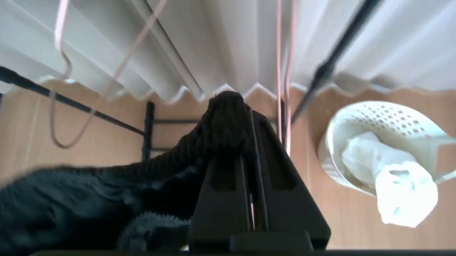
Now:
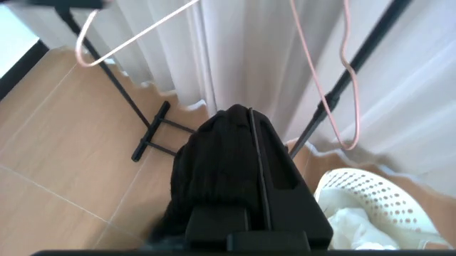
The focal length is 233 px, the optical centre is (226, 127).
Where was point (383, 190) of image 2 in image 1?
[386, 111]
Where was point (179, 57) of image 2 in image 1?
[144, 57]
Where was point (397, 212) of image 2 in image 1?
[403, 126]
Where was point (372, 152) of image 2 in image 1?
[365, 78]
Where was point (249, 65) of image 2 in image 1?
[219, 41]
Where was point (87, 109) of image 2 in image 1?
[75, 140]
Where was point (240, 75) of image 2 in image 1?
[213, 53]
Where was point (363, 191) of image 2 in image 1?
[368, 117]
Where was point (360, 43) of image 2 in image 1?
out of view
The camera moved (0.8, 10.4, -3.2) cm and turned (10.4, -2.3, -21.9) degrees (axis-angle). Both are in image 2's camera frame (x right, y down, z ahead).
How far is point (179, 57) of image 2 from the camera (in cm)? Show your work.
Match in image 1: (144, 57)
Lens distortion: small
Corrected for the turn = (144, 57) rotated by (-10.4, 2.3, 21.9) degrees = (180, 79)
Disparity in y = 79 - 57 = 22 px
Pixels from centre = 79 - 127 = -48 px
Depth = (focal length * move down - pixels from centre * move ahead) / disparity = (233 * 10.4 - (-48) * (-3.2)) / 22 = (2423.2 - 153.6) / 22 = 2269.6 / 22 = 103.2 cm
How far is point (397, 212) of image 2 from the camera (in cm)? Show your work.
Match in image 1: (403, 126)
Lens distortion: small
Corrected for the turn = (403, 126) rotated by (-10.4, 2.3, 21.9) degrees = (404, 242)
Disparity in y = 242 - 212 = 30 px
Pixels from centre = 242 - 127 = 115 px
Depth = (focal length * move down - pixels from centre * move ahead) / disparity = (233 * 10.4 - 115 * (-3.2)) / 30 = (2423.2 - (-368)) / 30 = 2791.2 / 30 = 93.0 cm
